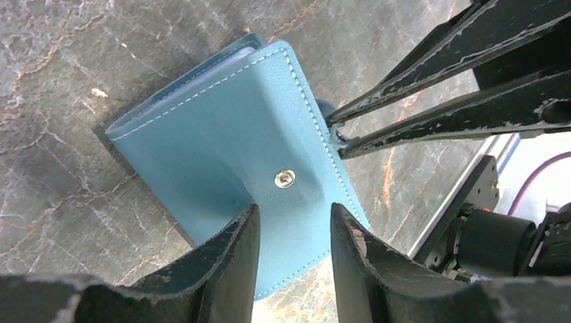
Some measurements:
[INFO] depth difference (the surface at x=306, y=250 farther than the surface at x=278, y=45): 0.036 metres
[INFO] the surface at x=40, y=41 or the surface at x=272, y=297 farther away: The surface at x=272, y=297
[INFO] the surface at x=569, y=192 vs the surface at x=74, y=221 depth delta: 0.429 metres
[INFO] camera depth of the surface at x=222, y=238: 0.102 metres
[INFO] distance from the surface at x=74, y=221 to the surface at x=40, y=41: 0.063 metres
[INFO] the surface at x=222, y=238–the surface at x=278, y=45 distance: 0.075 metres
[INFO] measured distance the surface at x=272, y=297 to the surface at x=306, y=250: 0.052 metres
